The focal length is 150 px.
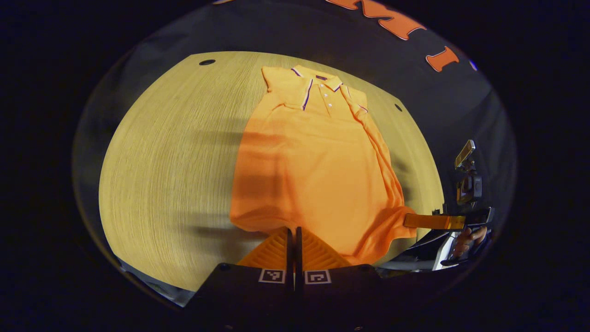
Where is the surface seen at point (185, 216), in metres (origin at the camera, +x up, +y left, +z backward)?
(-0.074, 0.148, -0.151)

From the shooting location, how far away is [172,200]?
0.151 metres

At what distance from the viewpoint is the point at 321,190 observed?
0.752ft

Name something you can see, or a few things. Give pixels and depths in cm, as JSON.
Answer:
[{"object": "orange polo shirt", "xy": [318, 161], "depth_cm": 24.9}, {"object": "wooden table", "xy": [175, 161], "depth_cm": 17.2}]

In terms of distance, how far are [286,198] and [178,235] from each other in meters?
0.173

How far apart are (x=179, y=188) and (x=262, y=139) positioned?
0.158 meters

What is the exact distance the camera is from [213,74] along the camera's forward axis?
0.272 meters

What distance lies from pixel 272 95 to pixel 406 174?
1.379 ft

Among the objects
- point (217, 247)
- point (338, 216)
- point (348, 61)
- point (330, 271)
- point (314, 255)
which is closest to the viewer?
point (330, 271)

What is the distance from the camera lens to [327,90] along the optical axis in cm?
35.7

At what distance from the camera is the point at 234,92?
0.261 metres

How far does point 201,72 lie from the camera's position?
0.879 feet

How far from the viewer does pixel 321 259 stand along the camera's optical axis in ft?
0.277

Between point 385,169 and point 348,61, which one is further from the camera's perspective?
point 348,61

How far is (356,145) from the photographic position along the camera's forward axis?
11.62 inches

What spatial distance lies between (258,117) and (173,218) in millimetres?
235

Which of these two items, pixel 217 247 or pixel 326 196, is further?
pixel 326 196

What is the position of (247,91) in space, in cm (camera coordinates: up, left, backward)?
(19.6, 10.5, -27.3)
